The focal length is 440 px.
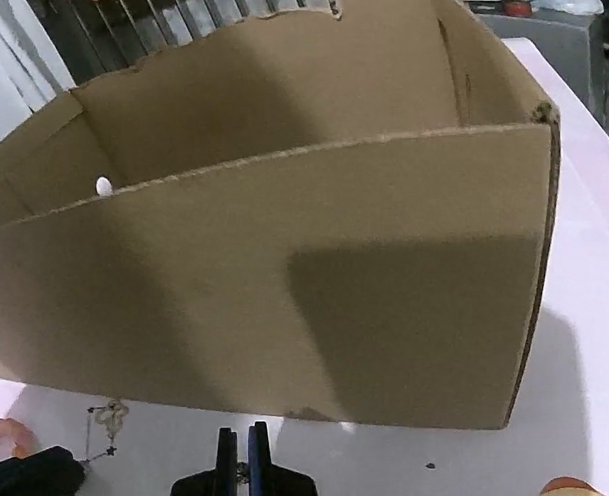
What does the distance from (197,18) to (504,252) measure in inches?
94.89

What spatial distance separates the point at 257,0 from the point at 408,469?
90.76 inches

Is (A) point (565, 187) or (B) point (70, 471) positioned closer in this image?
(B) point (70, 471)

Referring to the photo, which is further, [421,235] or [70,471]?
[70,471]

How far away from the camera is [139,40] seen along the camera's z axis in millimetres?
2129

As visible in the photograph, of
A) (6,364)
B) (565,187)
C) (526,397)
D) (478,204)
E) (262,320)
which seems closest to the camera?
(478,204)

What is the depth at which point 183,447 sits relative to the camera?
161mm

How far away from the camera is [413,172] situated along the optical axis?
0.253 ft

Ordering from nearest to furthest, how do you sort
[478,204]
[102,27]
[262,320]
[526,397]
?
[478,204] → [262,320] → [526,397] → [102,27]

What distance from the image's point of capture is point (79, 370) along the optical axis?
6.89 inches

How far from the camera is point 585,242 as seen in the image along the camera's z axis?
0.192m

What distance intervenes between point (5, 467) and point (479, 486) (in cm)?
18.8

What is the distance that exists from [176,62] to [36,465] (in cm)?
27.2

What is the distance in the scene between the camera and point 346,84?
282mm

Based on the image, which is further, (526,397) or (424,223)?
(526,397)

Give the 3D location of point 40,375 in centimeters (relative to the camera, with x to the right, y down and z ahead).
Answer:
(-14.1, 6.4, 19.6)

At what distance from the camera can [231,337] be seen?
126 millimetres

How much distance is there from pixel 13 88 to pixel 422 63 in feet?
4.609

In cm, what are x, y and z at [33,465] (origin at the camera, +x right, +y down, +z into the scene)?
(-11.2, 8.7, 13.9)

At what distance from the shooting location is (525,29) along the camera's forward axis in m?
0.811

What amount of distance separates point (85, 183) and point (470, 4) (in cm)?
106.6

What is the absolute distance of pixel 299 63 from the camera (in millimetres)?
277

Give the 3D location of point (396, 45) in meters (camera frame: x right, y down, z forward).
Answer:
(0.061, -0.130, 0.256)
